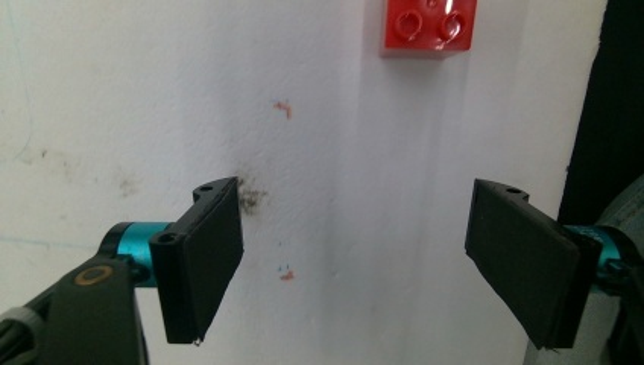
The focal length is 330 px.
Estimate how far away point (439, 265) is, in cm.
18.7
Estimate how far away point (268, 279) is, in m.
0.20
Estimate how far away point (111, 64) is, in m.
0.18
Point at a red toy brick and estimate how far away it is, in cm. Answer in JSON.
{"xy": [429, 26], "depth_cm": 12.1}
